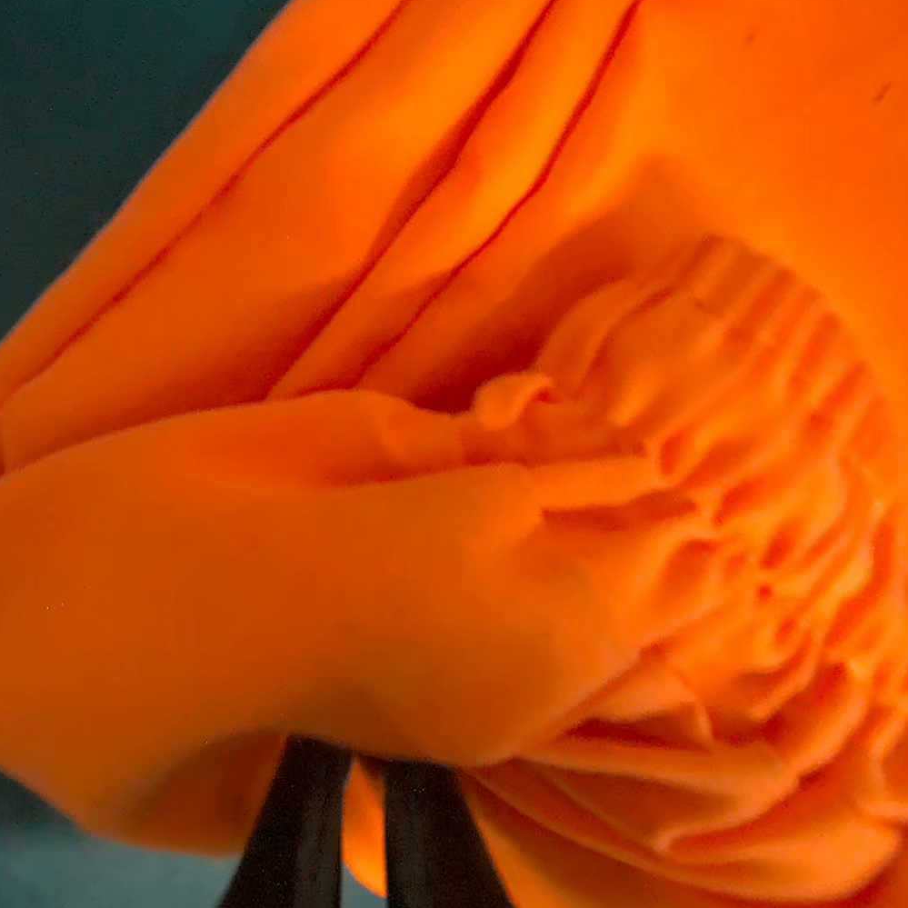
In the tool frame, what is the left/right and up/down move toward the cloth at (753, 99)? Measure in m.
Right by 0.060 m, up by 0.084 m.

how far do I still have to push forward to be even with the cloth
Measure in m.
0.041 m.

